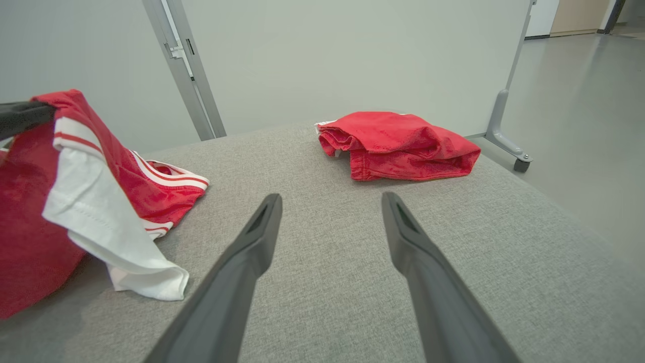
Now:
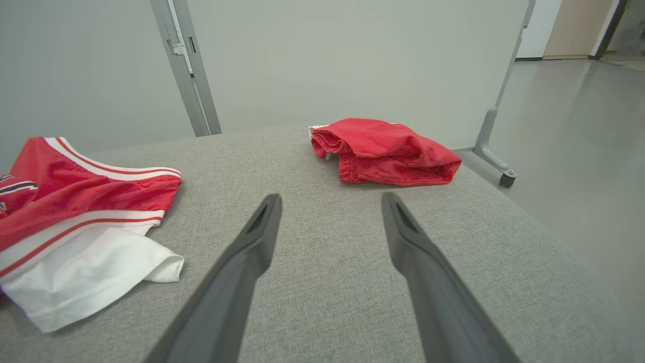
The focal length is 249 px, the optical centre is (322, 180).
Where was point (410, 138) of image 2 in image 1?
[425, 129]
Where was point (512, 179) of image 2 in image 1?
[527, 164]
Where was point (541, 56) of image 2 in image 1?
[548, 33]
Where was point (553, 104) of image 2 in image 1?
[564, 82]
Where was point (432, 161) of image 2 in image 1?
[449, 152]
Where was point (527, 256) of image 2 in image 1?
[560, 250]
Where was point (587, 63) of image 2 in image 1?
[596, 38]
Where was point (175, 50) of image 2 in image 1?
[174, 54]
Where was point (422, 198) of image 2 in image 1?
[441, 193]
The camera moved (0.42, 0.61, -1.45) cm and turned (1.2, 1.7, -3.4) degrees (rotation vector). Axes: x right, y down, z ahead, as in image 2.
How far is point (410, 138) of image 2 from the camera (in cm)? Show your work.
Match in image 1: (425, 129)
Lens distortion: small
With the camera's turn undone = (425, 129) rotated by (-1.2, -1.7, 3.4) degrees = (419, 141)
Parallax in x = 419 − 410 = 9 px, too small to triangulate
Estimated depth ≈ 27.3 cm
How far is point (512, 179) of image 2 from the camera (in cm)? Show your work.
Match in image 1: (527, 164)
Lens distortion: small
With the camera's turn undone = (527, 164) rotated by (-1.2, -1.7, 3.4) degrees = (515, 181)
Parallax in x = 515 − 512 = 3 px, too small to triangulate
Estimated depth ≈ 89.7 cm
